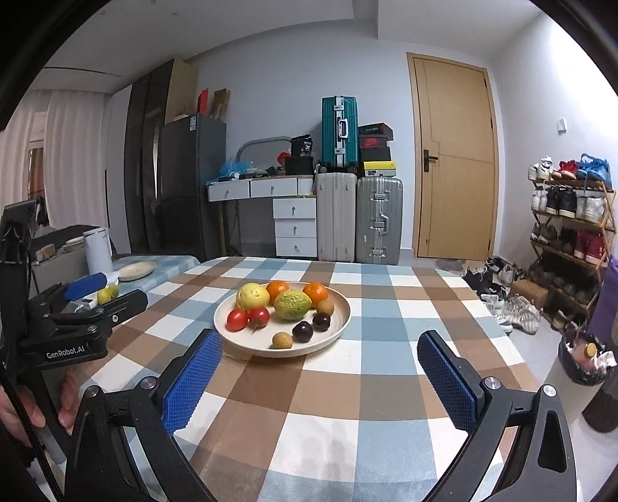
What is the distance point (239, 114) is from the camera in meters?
2.039

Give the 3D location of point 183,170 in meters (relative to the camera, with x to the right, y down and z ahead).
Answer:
(-1.268, -0.894, 1.801)

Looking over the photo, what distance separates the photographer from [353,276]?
1.726 ft

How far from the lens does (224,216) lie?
83.75 inches

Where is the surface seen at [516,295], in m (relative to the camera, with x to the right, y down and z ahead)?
(1.195, 0.175, 1.069)

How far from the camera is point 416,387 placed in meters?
0.213

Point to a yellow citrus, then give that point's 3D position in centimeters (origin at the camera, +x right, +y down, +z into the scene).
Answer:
(253,295), at (-9.9, 4.1, 34.0)

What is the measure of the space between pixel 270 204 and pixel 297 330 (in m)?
2.153

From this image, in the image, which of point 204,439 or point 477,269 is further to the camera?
point 477,269

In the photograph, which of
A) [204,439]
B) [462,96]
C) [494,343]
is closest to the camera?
[204,439]

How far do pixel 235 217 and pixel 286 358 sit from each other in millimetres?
2222

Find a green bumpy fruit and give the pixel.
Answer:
(292, 304)

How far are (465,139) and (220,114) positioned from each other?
2.545 metres

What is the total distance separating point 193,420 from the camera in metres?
0.165

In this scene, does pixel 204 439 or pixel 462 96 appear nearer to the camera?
pixel 204 439

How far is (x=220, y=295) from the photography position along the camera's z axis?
43.1cm

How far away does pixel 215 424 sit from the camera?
0.545ft

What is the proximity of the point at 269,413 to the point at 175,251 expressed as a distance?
2.409 m

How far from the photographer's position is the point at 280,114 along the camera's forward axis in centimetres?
199.5
